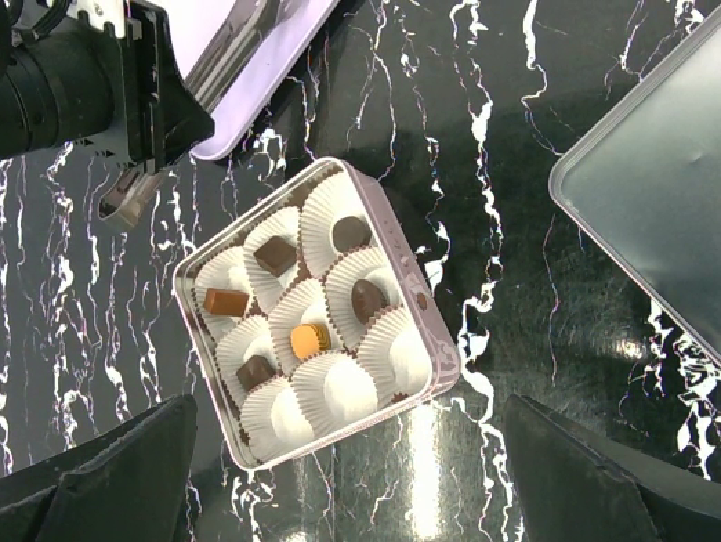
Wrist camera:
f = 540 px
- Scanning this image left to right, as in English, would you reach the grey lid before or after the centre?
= after
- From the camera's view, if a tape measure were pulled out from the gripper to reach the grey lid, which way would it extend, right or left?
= right
